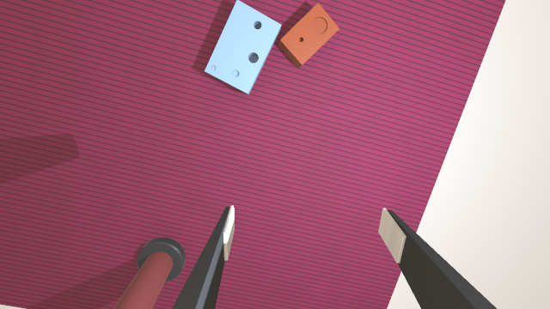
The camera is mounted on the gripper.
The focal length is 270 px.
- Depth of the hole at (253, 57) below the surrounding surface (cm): 3.3
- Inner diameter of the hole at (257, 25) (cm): 1.3
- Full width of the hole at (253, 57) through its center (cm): 1.7
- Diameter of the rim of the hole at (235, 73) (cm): 1.1
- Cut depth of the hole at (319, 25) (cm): 0.3
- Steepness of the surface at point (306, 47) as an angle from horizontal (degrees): 0
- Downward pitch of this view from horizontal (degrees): 79
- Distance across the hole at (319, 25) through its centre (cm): 2.8
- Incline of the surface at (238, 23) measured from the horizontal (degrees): 0
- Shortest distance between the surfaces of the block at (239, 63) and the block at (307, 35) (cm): 0.8
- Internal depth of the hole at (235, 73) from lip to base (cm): 0.5
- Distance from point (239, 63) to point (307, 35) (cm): 12.2
